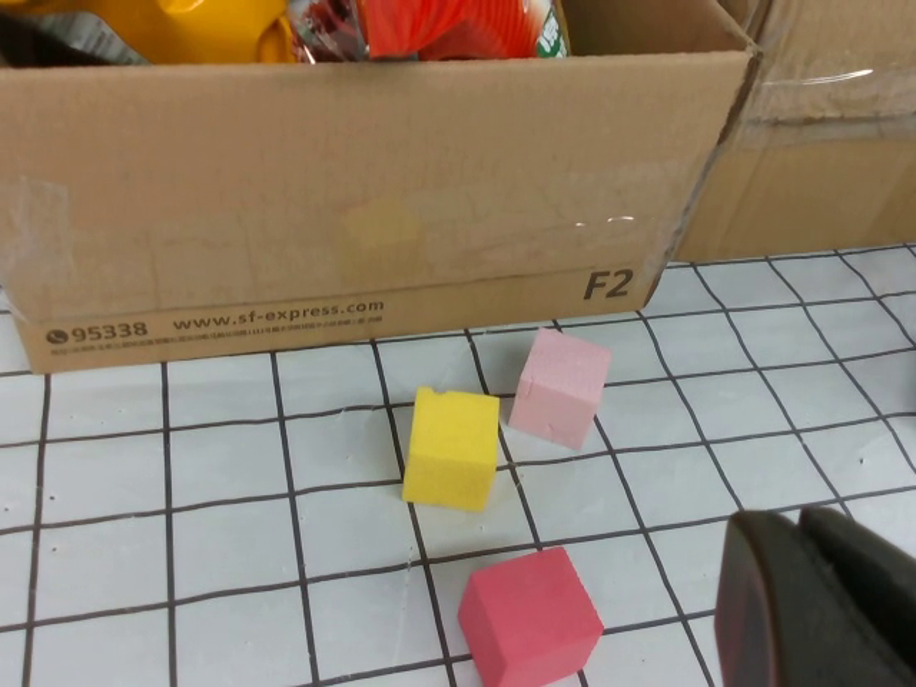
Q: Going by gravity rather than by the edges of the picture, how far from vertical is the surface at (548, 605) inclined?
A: roughly 88°
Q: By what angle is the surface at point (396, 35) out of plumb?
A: roughly 44°
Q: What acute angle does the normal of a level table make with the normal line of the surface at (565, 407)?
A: roughly 89°
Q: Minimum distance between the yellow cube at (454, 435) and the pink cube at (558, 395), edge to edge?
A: roughly 2.1cm
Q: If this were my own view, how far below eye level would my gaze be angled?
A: roughly 46°
